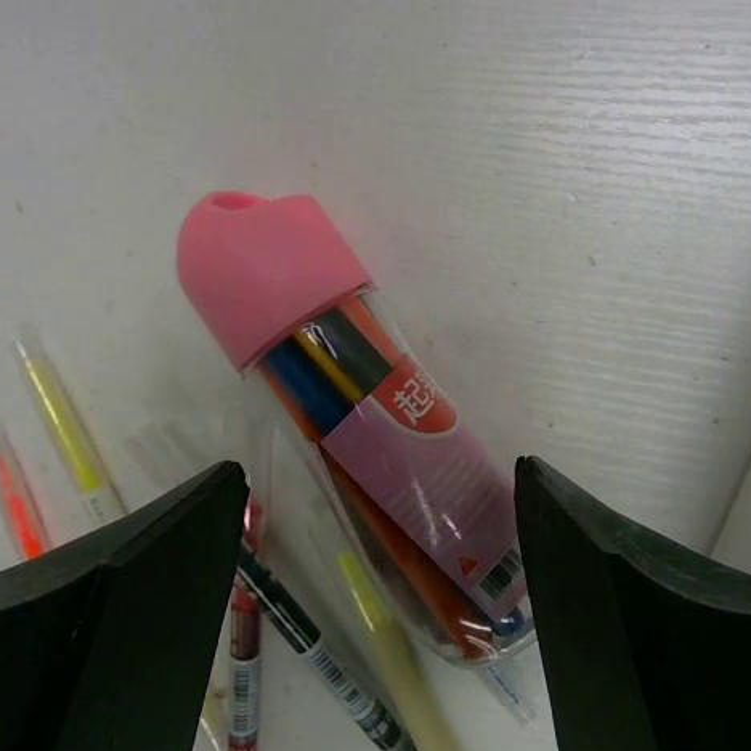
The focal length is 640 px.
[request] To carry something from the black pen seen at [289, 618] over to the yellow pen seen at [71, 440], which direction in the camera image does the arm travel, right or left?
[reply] left
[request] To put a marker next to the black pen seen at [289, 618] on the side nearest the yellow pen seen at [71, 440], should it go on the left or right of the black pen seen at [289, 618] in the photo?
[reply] left
